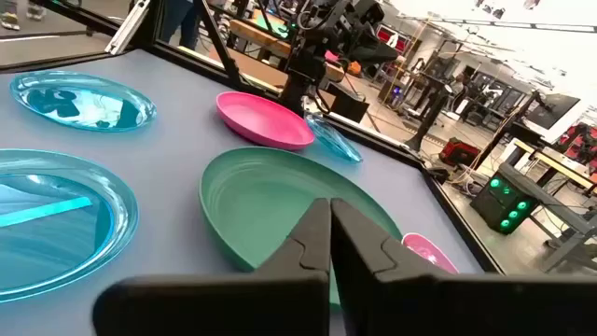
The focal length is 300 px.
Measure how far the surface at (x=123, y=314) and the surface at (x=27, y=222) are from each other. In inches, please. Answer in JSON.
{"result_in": 10.7}
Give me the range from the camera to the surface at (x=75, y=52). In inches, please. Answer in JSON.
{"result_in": 20.9}
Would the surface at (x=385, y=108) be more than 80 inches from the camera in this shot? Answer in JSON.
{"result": true}
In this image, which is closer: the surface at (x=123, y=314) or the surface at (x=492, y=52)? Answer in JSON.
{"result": "surface at (x=123, y=314)"}
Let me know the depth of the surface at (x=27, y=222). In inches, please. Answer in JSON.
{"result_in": 9.1}
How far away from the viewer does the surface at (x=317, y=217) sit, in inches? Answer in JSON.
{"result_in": 3.5}
